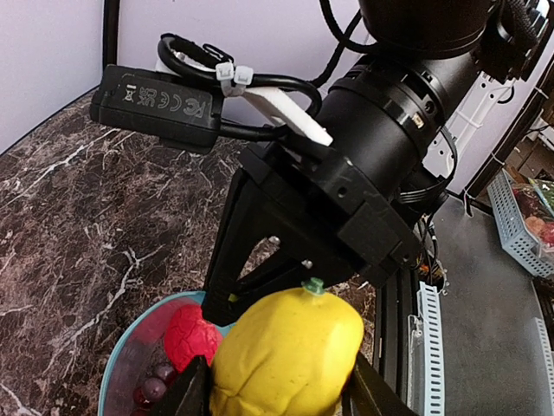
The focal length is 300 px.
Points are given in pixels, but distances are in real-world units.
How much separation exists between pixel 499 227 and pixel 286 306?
2.543ft

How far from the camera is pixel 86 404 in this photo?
0.218 m

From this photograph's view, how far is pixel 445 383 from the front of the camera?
1.062 feet

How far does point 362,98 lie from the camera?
118 mm

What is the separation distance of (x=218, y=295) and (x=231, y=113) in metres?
0.579

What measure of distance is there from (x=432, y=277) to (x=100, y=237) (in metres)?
0.534

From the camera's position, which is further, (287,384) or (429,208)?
(429,208)

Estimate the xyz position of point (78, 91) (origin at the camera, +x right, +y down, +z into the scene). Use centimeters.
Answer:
(-47.9, -29.5, 59.8)

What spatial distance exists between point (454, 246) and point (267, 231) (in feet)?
1.878

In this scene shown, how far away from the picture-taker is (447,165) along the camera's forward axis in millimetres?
380

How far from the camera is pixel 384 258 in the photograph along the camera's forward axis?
0.374 feet

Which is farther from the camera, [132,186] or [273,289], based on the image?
[132,186]

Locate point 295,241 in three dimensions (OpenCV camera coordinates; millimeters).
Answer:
(11, 14, 125)

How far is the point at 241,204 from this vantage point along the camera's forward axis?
4.93 inches

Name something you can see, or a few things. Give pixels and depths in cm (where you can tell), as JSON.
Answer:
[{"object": "grapes", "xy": [154, 388], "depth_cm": 19.7}, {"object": "teal zipper", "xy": [121, 347]}]

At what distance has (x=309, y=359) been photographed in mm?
70

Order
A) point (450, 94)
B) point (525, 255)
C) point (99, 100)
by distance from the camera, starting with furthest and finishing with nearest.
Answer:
point (525, 255), point (450, 94), point (99, 100)

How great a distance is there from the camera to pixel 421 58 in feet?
0.324
